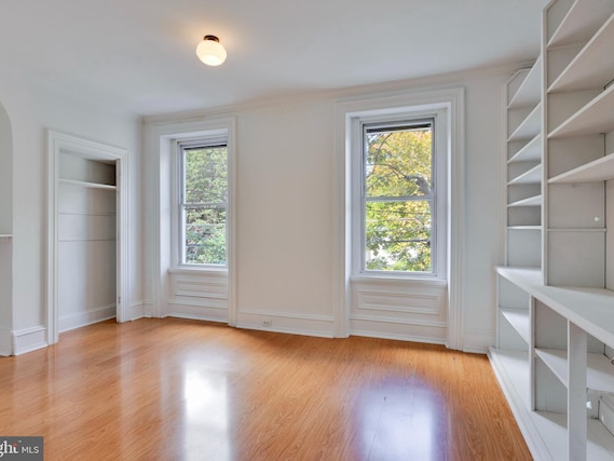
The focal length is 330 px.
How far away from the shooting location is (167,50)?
2.75 meters

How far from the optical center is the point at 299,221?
12.3 feet

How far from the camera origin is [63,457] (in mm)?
1706

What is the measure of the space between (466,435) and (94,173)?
15.3ft

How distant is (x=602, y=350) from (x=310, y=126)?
3.04 metres

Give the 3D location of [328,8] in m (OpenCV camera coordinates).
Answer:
(0.15, -1.48, 2.22)

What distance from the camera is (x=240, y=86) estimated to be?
3462 millimetres

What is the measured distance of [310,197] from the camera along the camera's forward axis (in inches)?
145

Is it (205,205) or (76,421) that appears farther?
(205,205)

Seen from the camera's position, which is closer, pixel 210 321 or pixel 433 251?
pixel 433 251

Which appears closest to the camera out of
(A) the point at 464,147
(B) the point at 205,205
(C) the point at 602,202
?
(C) the point at 602,202

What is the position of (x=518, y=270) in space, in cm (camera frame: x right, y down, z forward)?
(169, 32, 263)

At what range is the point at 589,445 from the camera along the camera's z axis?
1624 millimetres

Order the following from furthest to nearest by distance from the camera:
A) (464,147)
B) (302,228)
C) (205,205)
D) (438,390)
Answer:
(205,205)
(302,228)
(464,147)
(438,390)

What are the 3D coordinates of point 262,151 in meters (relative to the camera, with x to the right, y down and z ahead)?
(-0.51, -0.91, 3.88)

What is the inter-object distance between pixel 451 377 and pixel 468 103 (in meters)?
2.44

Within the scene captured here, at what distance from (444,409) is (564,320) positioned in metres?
0.90

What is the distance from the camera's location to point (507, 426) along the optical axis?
6.32 feet

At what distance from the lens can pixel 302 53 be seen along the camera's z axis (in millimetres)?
2796

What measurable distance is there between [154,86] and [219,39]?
1.26 m

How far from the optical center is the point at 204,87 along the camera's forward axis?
11.5ft

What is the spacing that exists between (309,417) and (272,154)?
2.72 metres
